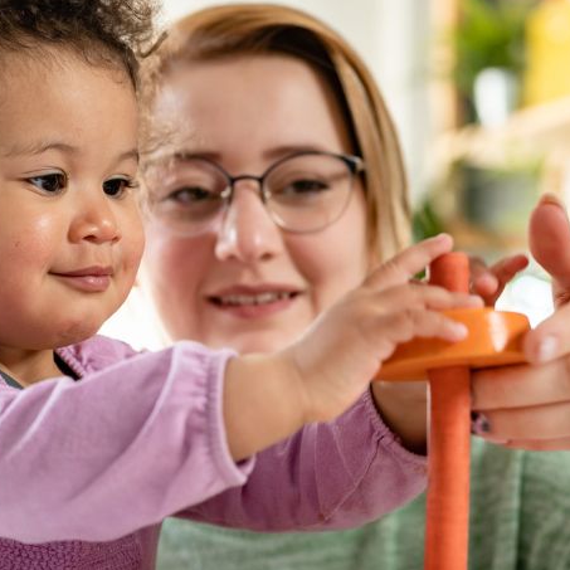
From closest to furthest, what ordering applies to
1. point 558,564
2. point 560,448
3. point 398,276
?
point 398,276 → point 560,448 → point 558,564

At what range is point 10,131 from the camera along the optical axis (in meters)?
0.99

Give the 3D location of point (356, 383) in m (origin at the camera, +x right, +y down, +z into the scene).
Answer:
(0.04, 0.05, 0.71)

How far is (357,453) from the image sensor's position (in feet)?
3.36

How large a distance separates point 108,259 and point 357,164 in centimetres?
67

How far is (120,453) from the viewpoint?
28.1 inches

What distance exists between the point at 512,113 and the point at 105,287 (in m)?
2.65

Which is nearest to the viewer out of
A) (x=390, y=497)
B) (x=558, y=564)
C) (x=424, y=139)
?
(x=390, y=497)

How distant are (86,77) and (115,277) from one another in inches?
5.7

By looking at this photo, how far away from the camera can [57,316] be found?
1.00 metres

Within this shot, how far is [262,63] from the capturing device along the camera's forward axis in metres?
1.63

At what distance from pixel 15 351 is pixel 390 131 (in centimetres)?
73

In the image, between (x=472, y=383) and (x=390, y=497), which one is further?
(x=390, y=497)

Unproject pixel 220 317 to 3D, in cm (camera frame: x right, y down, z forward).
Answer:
(-7, 4, 161)

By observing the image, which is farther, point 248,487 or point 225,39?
point 225,39

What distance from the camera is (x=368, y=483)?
103cm

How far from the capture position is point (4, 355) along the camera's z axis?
1.07 metres

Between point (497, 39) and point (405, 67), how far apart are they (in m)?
0.60

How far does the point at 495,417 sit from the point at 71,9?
480mm

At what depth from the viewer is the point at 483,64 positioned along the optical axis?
358cm

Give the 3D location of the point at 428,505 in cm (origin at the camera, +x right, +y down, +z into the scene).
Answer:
(8, 12, 75)

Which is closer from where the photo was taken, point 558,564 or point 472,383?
point 472,383

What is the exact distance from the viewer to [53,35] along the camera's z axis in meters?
1.05
